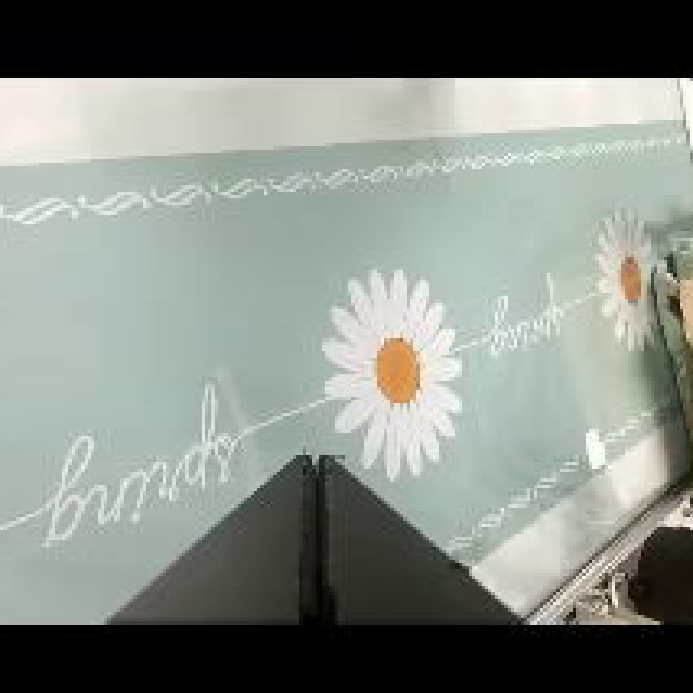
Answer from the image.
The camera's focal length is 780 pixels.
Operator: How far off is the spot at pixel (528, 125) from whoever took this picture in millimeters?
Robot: It's roughly 566 millimeters from the lens.
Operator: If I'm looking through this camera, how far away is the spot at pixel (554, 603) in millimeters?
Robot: 522 millimeters from the camera.
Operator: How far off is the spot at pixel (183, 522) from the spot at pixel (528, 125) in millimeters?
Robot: approx 384 millimeters
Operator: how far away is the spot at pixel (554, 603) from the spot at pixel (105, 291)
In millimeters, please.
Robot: Around 366 millimeters, point to point.
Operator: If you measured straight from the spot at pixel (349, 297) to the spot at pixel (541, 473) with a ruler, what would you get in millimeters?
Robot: Straight line: 207 millimeters.
